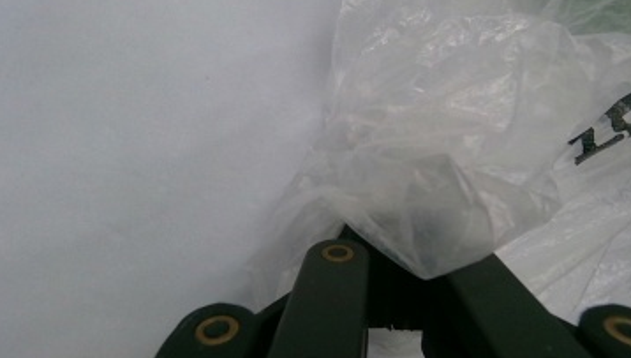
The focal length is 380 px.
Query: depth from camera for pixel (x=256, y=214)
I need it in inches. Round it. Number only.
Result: 4
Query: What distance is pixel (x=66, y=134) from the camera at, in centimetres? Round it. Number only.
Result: 10
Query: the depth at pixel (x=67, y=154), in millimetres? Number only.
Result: 98
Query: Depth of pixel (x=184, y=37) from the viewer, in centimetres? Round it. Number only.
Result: 12
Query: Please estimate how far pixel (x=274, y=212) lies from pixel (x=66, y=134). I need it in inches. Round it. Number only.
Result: 2
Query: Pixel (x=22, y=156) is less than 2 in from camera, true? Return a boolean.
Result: false
